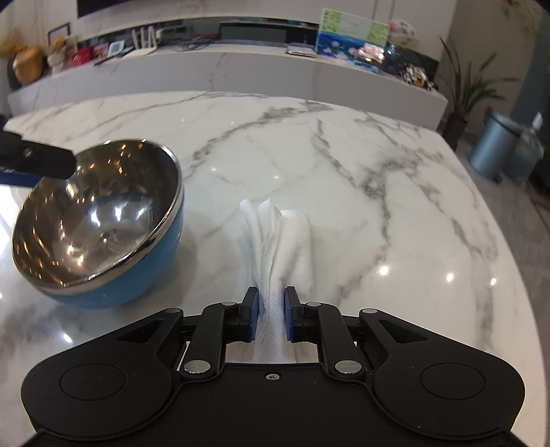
1. How far does the spot at (75, 332) lie from the point of view of this shot in centimeters? Answer in a sentence.
I'd say 13.8 centimeters.
2. How far off is the spot at (315, 15) from whoever took this picture in centimeters? Tell me briefly.
105.5 centimeters or so.
3. From the camera's point of view, is the spot at (275, 381) or the spot at (410, 184) farther away? Tell me briefly.
The spot at (410, 184), by depth.
4. Give the 3D distance separating the spot at (275, 381) and the spot at (274, 292). (Unit: centimeters) Answer in a sentence.
They're about 8.4 centimeters apart.
